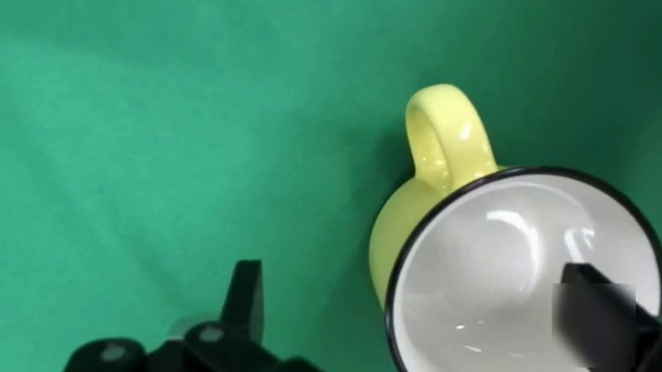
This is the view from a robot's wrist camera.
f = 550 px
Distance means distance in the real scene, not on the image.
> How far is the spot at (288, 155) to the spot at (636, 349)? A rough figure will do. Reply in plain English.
The real-world distance between the spot at (288, 155) and the spot at (636, 349) is approximately 17cm.
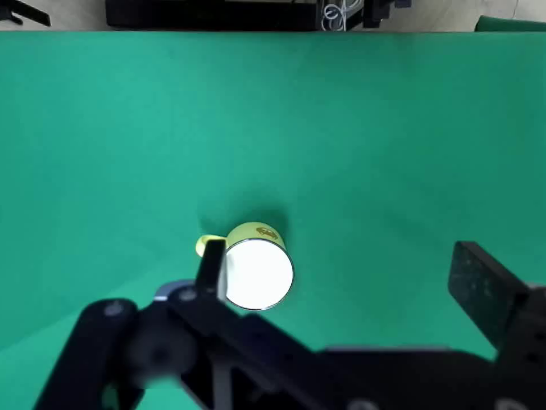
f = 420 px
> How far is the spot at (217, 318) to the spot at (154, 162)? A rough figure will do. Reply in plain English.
The real-world distance between the spot at (217, 318) and the spot at (154, 162) is approximately 47cm.
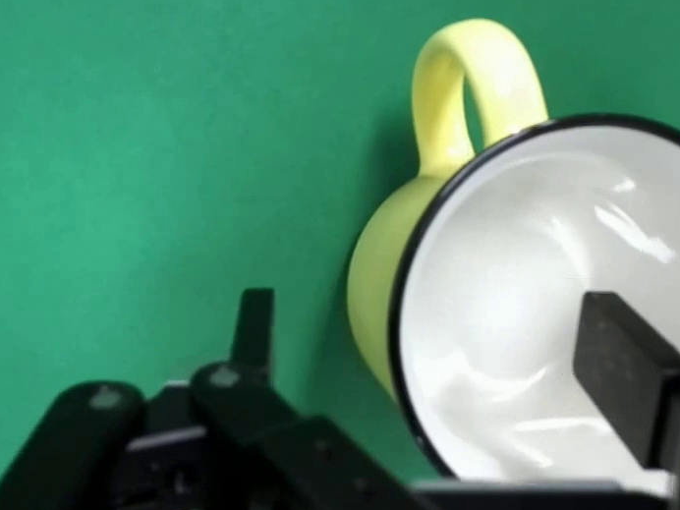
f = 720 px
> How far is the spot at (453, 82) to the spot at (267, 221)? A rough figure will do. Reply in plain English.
The real-world distance between the spot at (453, 82) and the spot at (267, 221) is approximately 8cm.
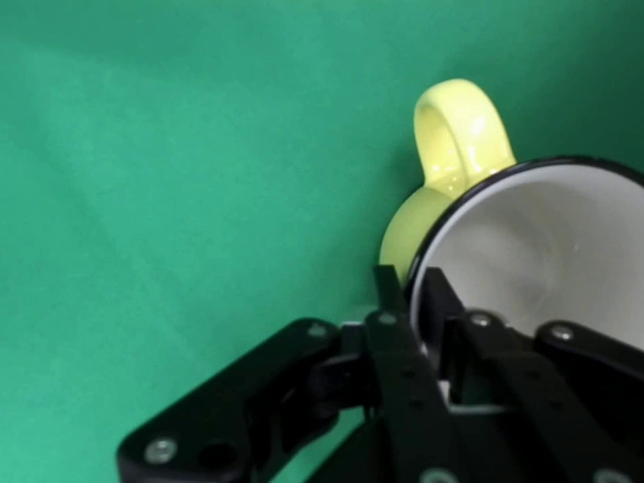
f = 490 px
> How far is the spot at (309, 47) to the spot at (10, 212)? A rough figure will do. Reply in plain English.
The real-world distance between the spot at (309, 47) and the spot at (10, 212) is approximately 17cm.
